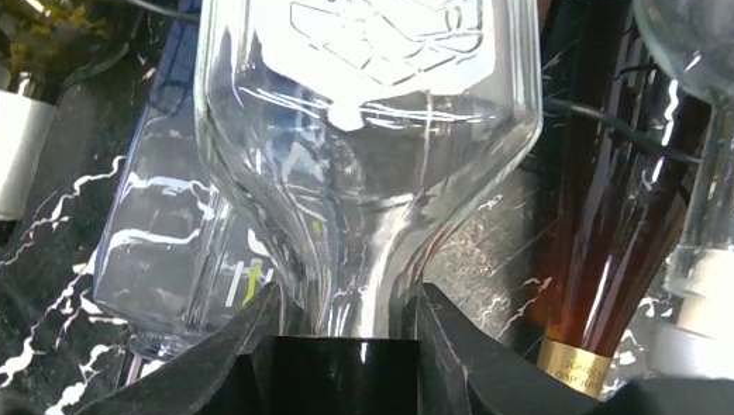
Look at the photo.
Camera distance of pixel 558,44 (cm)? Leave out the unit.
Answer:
32
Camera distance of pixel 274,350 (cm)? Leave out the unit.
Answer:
12
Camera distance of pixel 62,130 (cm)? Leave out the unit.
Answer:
32
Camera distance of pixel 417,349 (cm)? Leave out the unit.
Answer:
12
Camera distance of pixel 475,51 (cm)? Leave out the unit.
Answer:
12
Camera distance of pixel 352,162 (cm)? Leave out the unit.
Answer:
11
